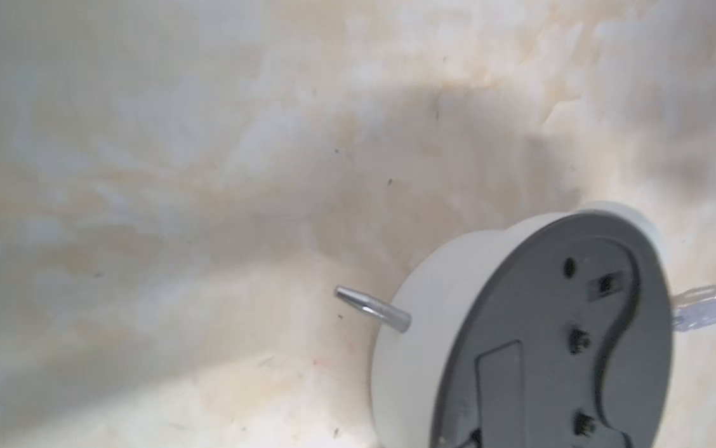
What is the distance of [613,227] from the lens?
121 millimetres

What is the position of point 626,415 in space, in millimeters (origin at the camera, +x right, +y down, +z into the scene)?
(95, 63, 130)

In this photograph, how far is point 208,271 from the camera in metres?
0.123

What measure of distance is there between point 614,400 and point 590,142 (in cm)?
11.2

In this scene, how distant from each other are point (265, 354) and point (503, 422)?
0.239ft

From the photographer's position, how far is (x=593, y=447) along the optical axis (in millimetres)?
128

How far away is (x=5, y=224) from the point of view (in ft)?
0.348

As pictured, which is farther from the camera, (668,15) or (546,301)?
(668,15)

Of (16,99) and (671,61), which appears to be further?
(671,61)

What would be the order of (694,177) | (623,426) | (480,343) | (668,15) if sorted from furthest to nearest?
(694,177) → (668,15) → (623,426) → (480,343)

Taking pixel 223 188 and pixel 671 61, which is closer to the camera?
pixel 223 188

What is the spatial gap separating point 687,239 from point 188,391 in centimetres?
27.8

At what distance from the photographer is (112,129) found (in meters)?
0.114

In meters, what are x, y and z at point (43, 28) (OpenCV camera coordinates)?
(-0.063, -0.036, 0.108)

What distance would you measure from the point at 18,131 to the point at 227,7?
0.053 metres

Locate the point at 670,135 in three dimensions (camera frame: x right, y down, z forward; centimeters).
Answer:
(17.2, -4.6, 21.8)

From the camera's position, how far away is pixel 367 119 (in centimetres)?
14.1

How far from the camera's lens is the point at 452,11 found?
152mm

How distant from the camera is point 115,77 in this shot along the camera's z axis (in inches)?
4.47

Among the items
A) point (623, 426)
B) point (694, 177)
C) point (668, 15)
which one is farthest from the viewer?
point (694, 177)

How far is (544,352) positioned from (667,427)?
0.760ft

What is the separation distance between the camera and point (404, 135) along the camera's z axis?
0.146 m
